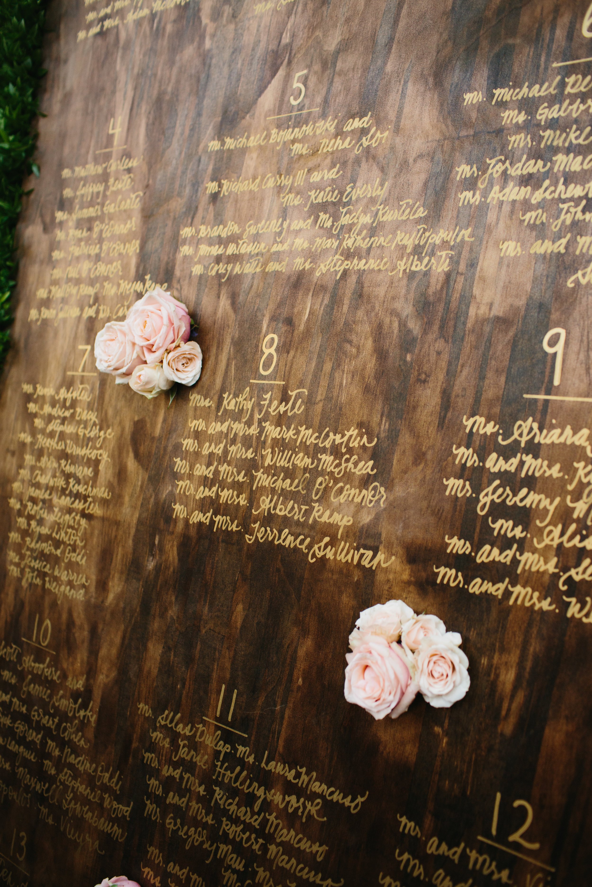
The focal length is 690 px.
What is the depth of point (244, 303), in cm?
70.9
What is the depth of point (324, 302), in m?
0.66
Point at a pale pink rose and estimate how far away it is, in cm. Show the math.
Pixel: (379, 678)
Endpoints: (365, 639), (394, 717)
Size in pixels = sqrt((394 - 365)^2 + (717 - 639)^2) = 83 px
True size ≈ 6.6 cm
Distance = focal length * true size / size in pixels = 690 * 6.6 / 83 = 54.9 cm
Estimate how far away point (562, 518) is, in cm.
53.1
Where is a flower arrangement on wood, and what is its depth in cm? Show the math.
Pixel: (403, 661)
Endpoints: (345, 654), (466, 669)
Size in pixels = sqrt((466 - 345)^2 + (669 - 654)^2) = 122 px
True size ≈ 9.7 cm
Distance = focal length * true size / size in pixels = 690 * 9.7 / 122 = 54.9 cm
